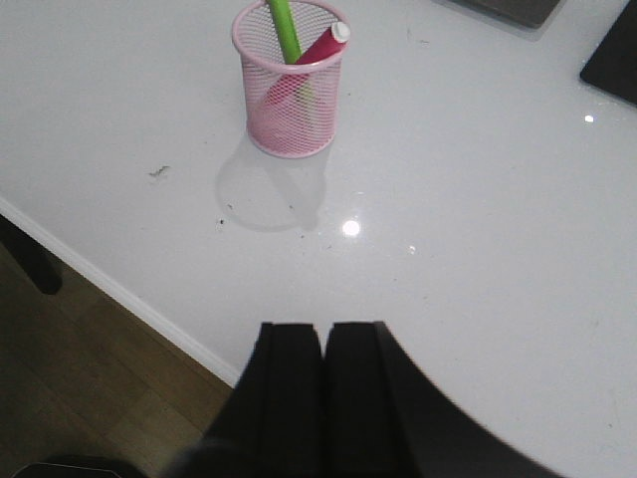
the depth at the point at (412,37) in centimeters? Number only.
53.5
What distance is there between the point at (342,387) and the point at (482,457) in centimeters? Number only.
2.9
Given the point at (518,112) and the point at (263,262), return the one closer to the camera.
point at (263,262)
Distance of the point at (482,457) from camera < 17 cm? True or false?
true
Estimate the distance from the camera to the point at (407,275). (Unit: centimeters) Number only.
37.1
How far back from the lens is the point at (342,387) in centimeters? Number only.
9.3
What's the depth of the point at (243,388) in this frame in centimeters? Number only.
9.1
